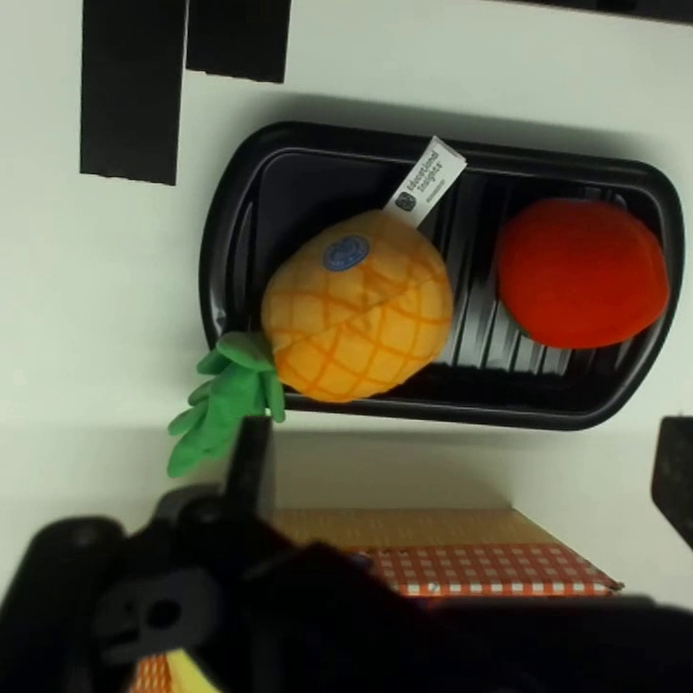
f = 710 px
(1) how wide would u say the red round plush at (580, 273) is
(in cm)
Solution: The red round plush at (580, 273): about 7.9 cm.
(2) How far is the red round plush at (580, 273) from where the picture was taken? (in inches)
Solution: I'd estimate 13.1 in.
